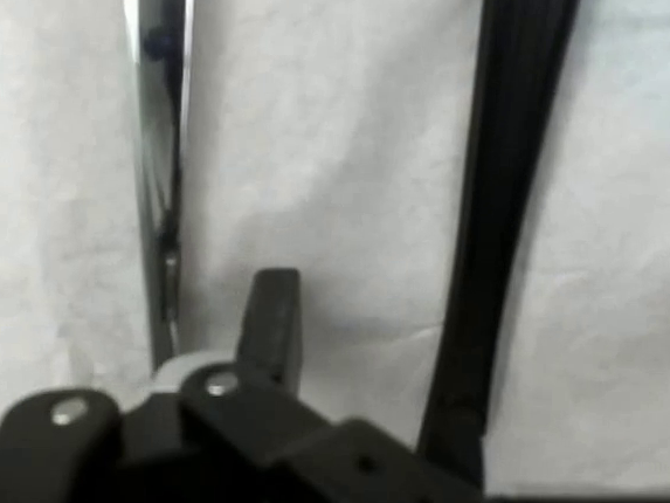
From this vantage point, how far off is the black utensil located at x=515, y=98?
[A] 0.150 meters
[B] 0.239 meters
[A]
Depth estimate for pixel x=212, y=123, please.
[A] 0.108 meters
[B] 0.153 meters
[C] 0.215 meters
[B]
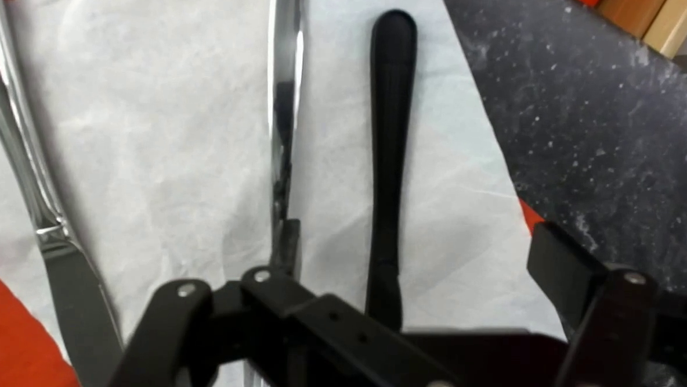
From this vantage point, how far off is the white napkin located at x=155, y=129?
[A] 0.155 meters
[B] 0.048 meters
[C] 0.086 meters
[A]
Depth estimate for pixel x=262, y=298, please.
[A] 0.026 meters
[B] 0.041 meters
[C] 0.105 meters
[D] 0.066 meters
[C]
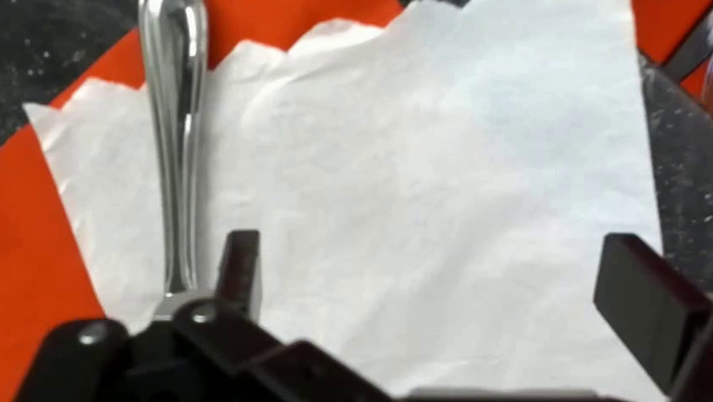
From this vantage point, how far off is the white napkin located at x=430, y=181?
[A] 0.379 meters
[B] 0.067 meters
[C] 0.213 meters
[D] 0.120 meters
[C]
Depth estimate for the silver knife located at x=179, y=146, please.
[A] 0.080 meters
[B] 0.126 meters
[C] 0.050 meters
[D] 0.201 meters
[D]
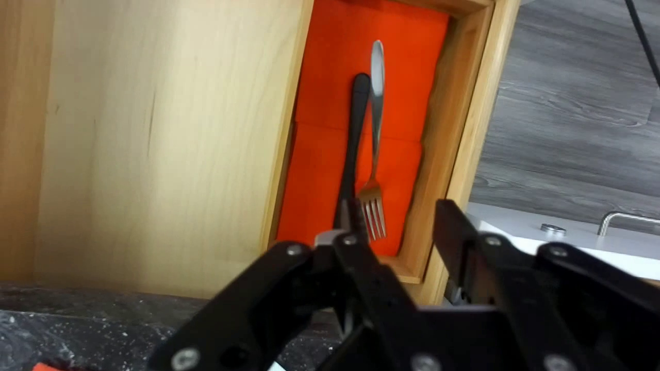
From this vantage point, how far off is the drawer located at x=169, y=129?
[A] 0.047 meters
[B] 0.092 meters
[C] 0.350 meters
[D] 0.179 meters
[C]
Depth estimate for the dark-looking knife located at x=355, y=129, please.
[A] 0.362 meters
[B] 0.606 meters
[A]
